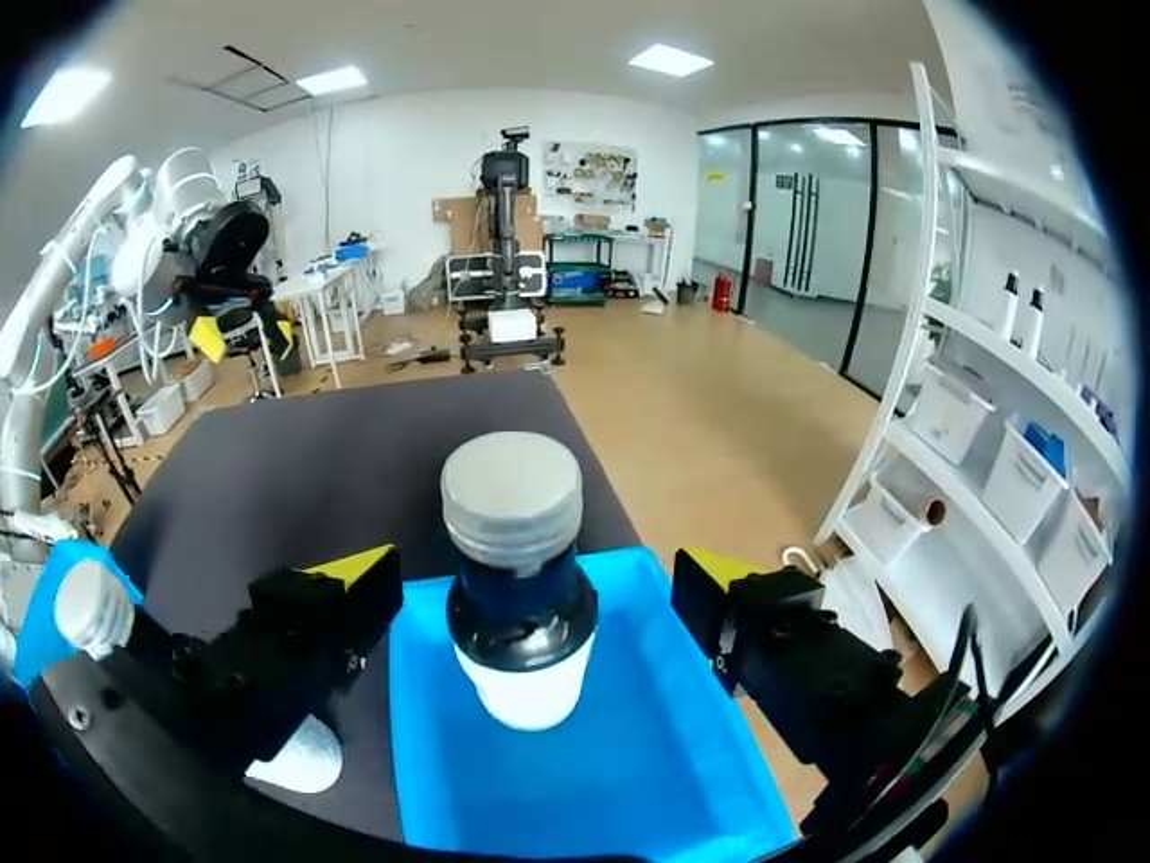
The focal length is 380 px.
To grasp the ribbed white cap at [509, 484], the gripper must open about 37 mm.
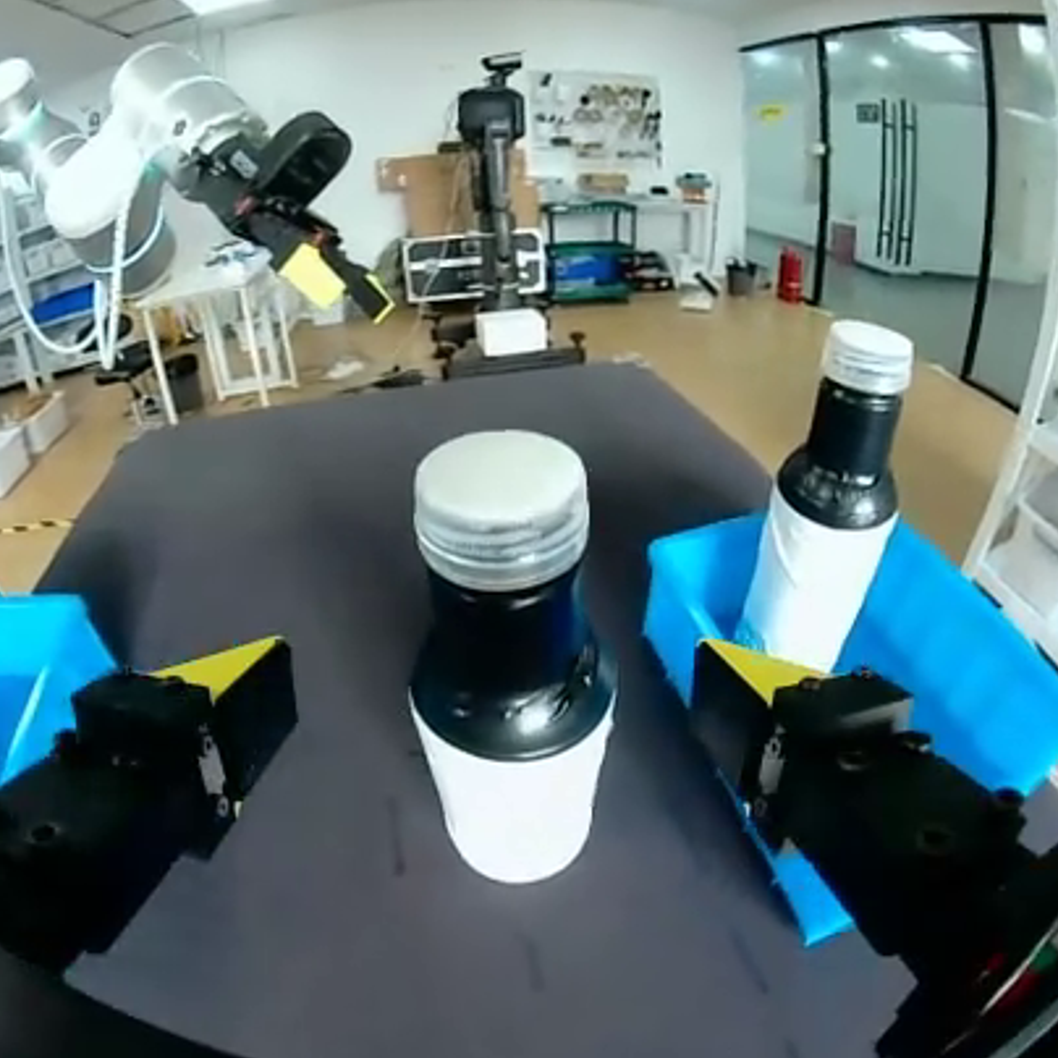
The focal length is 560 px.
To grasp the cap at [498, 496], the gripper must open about 37 mm.
